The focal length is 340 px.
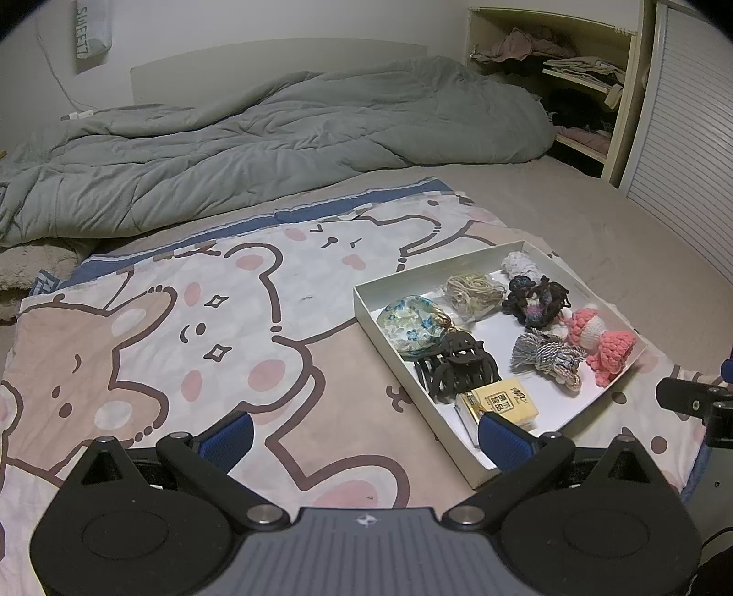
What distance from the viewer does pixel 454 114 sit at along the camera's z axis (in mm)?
926

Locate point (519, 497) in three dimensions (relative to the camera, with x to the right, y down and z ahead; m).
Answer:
(0.034, 0.036, 0.065)

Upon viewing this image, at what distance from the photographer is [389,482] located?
29.8 cm

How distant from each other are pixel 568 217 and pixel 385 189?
0.470 m

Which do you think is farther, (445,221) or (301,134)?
(301,134)

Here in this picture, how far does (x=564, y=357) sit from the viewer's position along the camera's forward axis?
1.168ft

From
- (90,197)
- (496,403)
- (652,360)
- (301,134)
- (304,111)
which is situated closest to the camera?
(496,403)

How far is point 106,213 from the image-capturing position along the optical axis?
530mm

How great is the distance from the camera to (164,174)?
61.3 centimetres

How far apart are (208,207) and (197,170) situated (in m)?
0.098

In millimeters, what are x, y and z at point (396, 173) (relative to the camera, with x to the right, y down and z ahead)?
(78, -429, 831)

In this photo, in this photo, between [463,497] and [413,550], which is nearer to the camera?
[413,550]

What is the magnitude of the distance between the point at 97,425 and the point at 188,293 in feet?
0.796

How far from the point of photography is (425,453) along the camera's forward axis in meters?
0.321

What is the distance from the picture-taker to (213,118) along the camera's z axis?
79.8 centimetres

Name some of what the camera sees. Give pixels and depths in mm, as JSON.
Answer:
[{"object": "cartoon blanket", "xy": [183, 330], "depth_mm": 425}]

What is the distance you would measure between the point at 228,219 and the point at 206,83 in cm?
68.1

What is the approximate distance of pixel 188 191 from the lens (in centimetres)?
63.0
